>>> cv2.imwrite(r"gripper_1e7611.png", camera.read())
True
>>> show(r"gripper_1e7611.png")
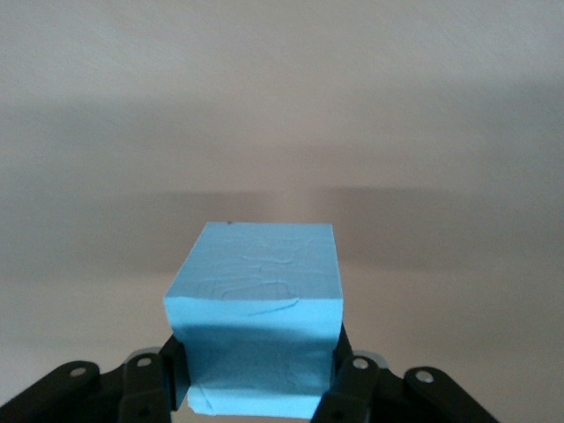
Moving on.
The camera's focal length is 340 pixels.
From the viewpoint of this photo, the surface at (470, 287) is 266 millimetres away.
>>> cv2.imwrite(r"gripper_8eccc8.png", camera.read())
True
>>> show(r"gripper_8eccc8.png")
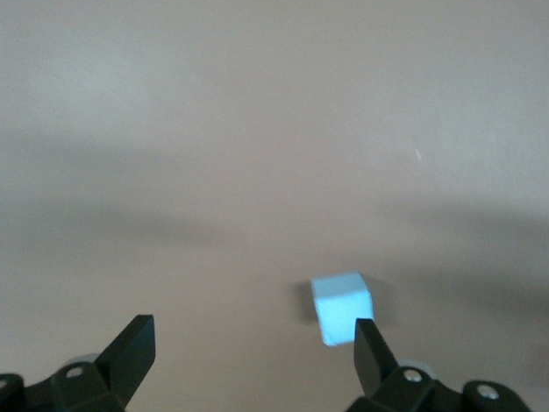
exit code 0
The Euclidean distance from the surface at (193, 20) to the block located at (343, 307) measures 359 millimetres.
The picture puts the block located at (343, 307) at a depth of 376 millimetres.
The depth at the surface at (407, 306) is 420 millimetres.
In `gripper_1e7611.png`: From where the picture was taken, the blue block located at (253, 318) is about 122 millimetres away.
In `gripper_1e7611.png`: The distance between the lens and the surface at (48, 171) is 258 millimetres.
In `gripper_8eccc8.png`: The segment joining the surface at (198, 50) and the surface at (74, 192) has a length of 229 millimetres.
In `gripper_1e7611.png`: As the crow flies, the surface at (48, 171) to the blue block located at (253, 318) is 227 millimetres.
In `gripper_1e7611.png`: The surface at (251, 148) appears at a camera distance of 240 millimetres.
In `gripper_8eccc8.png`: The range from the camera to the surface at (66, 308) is 446 millimetres.
